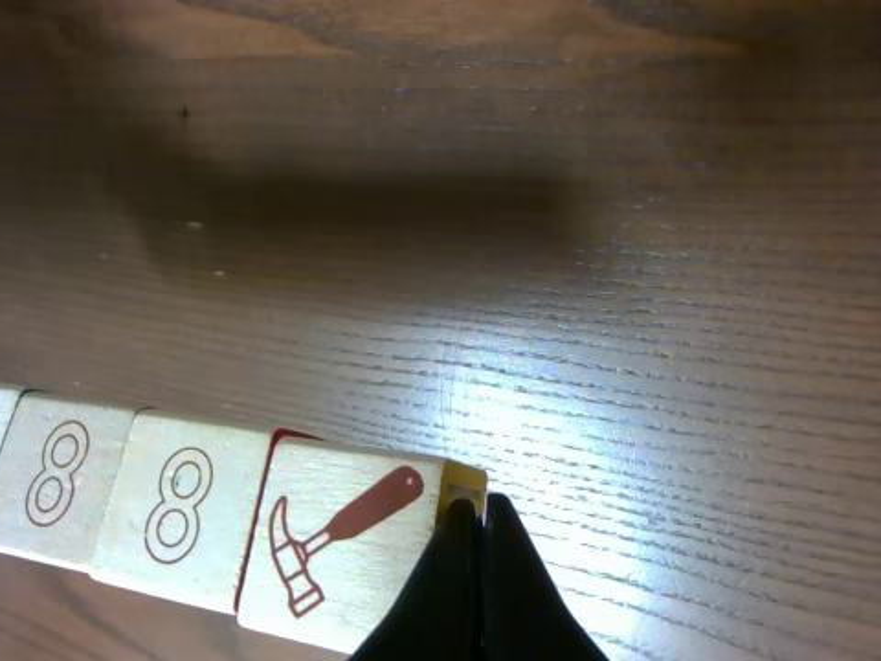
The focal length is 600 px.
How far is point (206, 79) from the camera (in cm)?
18.1
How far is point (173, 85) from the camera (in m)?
0.186
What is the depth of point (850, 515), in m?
0.157
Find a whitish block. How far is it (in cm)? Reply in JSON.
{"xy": [39, 520], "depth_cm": 11.2}
